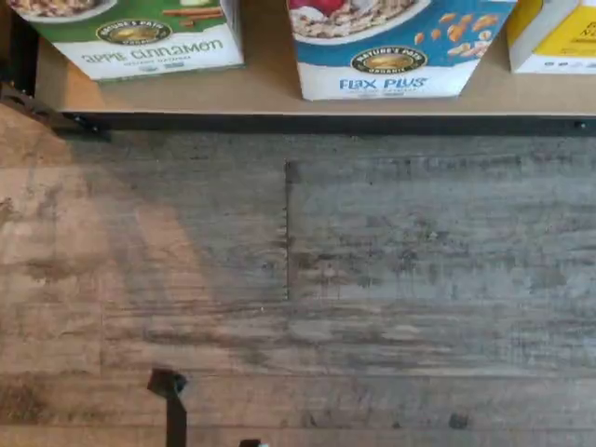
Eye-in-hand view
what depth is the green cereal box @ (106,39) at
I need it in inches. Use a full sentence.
From the lens, the green cereal box @ (106,39) is about 15.3 inches away.
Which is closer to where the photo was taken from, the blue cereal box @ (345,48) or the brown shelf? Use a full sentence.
In the depth comparison of the blue cereal box @ (345,48) and the brown shelf, the closer one is the blue cereal box.
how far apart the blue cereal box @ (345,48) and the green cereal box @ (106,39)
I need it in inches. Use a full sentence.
In the real scene, the blue cereal box @ (345,48) and the green cereal box @ (106,39) are separated by 6.5 inches, point to point.
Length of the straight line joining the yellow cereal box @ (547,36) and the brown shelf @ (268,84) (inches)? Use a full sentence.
Between the yellow cereal box @ (547,36) and the brown shelf @ (268,84), the distance is 8.3 inches.
